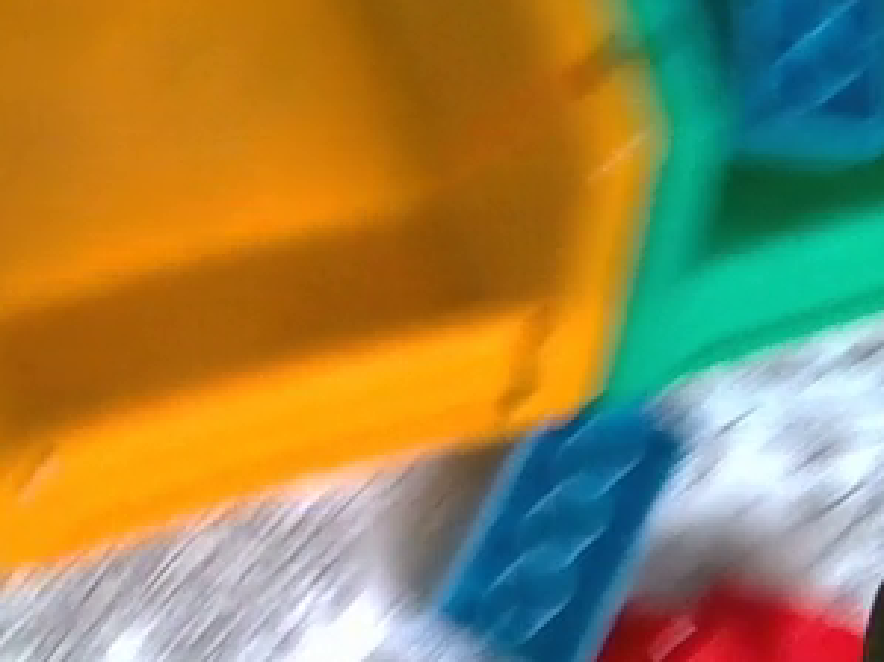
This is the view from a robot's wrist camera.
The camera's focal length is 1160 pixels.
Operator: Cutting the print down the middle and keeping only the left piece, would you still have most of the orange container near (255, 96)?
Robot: Yes
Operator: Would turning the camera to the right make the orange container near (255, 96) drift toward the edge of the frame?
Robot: Yes
